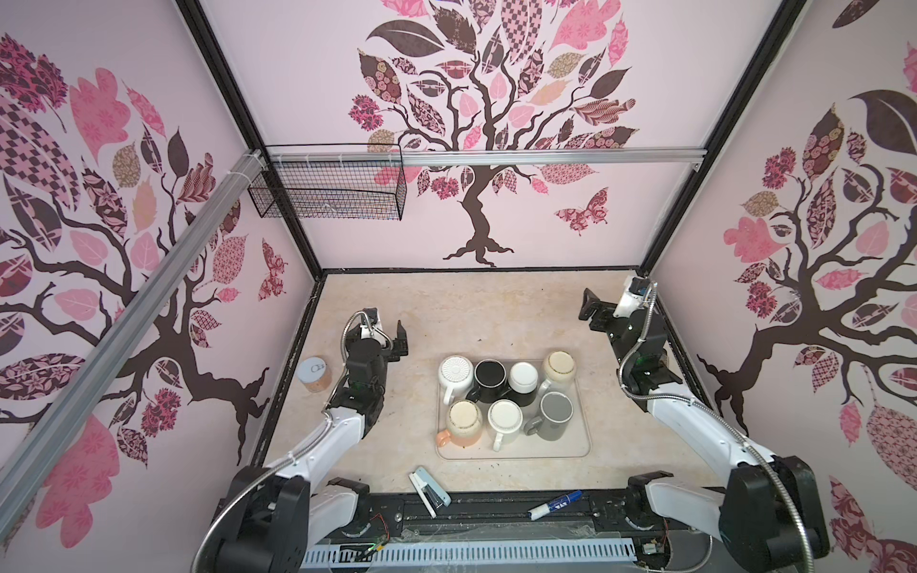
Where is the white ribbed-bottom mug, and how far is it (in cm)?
(456, 373), 88.0 cm
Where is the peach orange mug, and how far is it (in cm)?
(464, 417), 80.1 cm
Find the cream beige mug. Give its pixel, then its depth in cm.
(559, 366), 88.9 cm
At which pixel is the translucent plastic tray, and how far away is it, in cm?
(575, 442), 85.5 cm
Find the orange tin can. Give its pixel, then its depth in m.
(313, 372), 0.919 m
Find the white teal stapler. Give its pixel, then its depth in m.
(434, 496), 0.761 m
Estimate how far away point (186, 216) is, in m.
0.693
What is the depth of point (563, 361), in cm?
90.3
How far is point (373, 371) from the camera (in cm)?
65.5
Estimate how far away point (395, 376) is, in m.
0.982
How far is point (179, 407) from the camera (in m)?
0.676
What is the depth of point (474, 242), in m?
1.206
